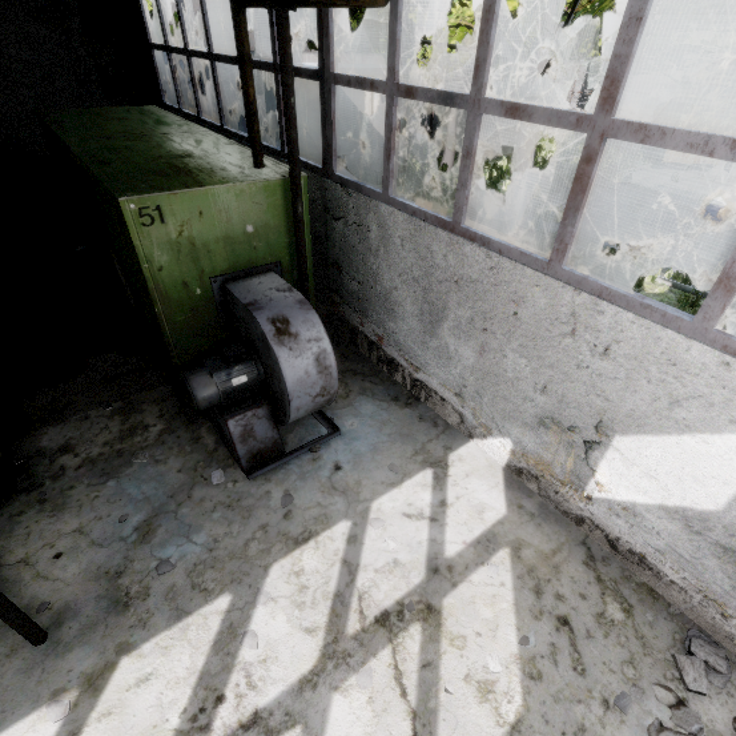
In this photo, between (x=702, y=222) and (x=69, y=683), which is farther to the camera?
(x=702, y=222)

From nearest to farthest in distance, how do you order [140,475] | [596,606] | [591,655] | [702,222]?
1. [591,655]
2. [596,606]
3. [140,475]
4. [702,222]

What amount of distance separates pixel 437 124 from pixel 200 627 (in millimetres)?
22486

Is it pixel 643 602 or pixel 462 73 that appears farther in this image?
pixel 462 73

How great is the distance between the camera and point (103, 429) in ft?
19.4

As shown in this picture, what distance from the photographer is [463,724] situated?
10.8 ft

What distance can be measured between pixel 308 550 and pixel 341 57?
66.6 feet

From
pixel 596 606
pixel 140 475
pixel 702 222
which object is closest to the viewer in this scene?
pixel 596 606

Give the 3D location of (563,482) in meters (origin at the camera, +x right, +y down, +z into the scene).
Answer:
(2.25, 1.33, 4.73)

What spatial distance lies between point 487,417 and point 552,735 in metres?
3.19

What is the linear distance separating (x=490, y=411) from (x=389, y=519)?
1848 mm

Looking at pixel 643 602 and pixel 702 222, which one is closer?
pixel 643 602

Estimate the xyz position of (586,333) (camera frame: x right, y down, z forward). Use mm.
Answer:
(2046, -312, 3928)

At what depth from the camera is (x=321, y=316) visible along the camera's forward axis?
8.34m

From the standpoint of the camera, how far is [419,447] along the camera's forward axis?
5.74 metres

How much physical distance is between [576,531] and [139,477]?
5273 millimetres

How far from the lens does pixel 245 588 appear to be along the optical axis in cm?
418

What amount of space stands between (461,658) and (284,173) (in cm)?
543

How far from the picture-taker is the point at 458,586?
4.22m

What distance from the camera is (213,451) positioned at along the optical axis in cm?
562

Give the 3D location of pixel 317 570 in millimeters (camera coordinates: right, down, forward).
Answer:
(-521, 2115, 4341)

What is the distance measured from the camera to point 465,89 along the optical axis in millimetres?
18999

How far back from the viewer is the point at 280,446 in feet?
18.2
